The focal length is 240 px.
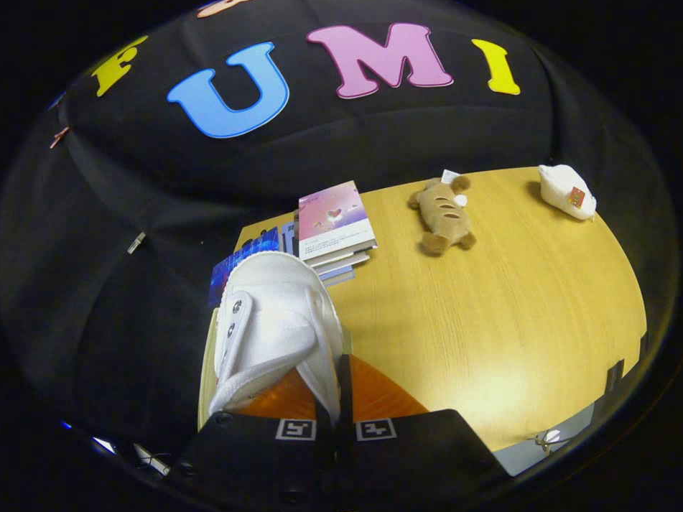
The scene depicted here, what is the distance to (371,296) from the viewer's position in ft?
1.522

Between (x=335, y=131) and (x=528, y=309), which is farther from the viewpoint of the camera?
(x=335, y=131)

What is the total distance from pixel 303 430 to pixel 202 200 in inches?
35.65

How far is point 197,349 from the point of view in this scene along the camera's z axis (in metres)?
0.771

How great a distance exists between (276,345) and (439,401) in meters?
0.333

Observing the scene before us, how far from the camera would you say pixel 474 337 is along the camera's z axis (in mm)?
340

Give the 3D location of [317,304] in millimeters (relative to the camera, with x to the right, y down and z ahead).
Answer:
(-16, 36, 152)

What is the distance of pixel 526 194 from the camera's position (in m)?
0.498

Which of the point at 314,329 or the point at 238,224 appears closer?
the point at 314,329

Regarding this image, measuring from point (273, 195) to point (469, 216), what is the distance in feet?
1.998

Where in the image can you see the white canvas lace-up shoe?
(274, 324)

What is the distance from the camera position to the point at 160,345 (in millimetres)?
629

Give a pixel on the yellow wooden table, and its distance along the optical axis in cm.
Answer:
(503,314), 34.5 cm

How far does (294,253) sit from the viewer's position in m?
0.550

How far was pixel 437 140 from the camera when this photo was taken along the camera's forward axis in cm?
60.2

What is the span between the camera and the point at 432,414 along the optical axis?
0.064m

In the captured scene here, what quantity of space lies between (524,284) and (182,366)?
1.126 meters

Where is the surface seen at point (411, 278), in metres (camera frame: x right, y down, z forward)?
(0.144, 0.051, 0.463)

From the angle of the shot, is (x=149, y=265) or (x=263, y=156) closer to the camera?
(x=263, y=156)
